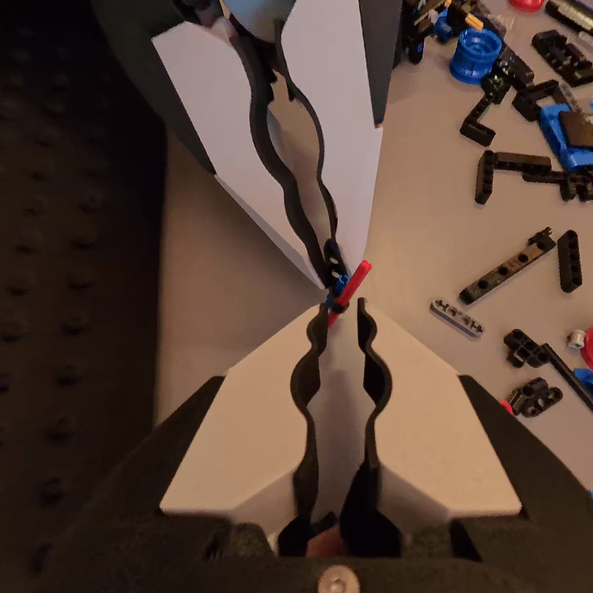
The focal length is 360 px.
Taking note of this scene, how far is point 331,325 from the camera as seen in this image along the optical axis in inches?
6.73

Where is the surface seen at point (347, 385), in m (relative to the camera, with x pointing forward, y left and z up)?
(0.168, -0.026, -0.044)

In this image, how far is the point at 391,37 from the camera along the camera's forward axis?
11.5 cm

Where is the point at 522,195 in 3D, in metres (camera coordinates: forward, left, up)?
(0.221, -0.147, 0.064)

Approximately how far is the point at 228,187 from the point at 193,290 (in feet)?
0.224

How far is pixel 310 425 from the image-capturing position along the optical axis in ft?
0.254

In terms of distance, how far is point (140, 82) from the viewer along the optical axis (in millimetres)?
135

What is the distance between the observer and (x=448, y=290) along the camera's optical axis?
0.191 meters

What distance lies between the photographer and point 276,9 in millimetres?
134

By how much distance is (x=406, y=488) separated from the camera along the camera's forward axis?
0.061m

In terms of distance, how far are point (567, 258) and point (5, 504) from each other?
28.0cm

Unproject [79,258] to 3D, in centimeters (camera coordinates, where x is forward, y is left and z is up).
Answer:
(18.2, 9.6, 1.5)

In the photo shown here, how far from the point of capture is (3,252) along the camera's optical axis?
18.5 cm

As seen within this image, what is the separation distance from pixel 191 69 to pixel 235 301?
9.7cm

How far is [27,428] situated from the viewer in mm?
145
